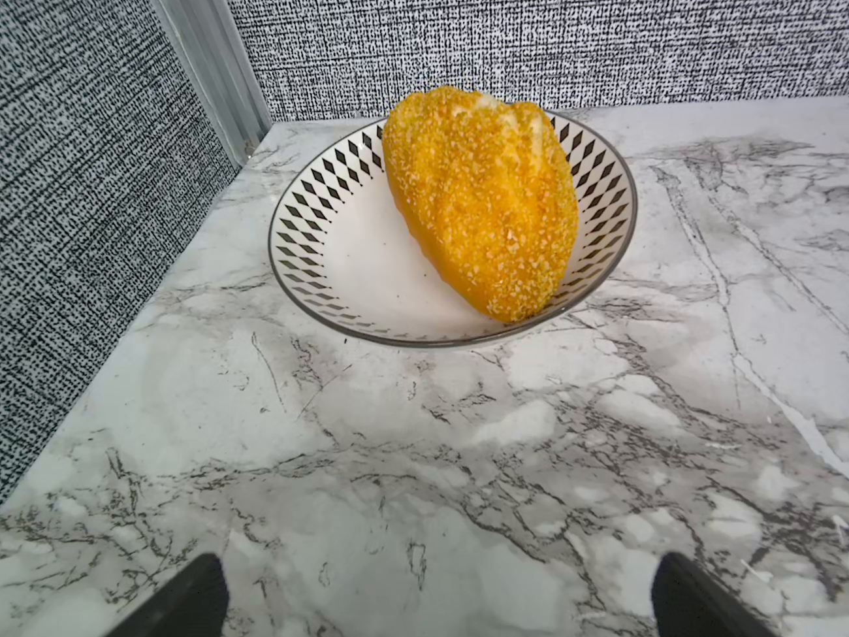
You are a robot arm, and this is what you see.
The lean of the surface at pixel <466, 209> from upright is 62°.
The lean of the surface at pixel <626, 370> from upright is 90°.
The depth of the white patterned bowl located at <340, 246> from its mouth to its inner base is 3.2 cm.
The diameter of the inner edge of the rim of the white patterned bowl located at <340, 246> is 18.8 cm.
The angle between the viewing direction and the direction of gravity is 41°.
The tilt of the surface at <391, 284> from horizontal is 6°.
